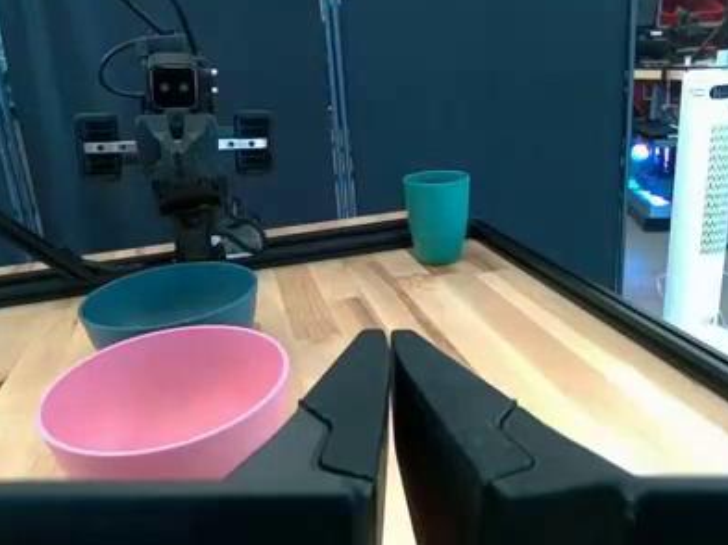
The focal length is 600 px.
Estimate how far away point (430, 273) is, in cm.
70.2
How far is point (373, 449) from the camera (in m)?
0.064
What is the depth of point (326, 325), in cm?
59.3
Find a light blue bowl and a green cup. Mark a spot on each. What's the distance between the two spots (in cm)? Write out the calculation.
Light blue bowl: at (186, 293), depth ≈ 57.5 cm
Green cup: at (438, 188), depth ≈ 69.2 cm
Difference in the image plane ≈ 28.4 cm
Depth difference = 69.2 - 57.5 = 11.7 cm
Distance = sqrt(difference in the image plane^2 + depth difference^2) = sqrt(28.4^2 + 11.7^2) = 30.7 cm
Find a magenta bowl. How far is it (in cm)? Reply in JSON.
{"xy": [165, 406], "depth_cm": 39.8}
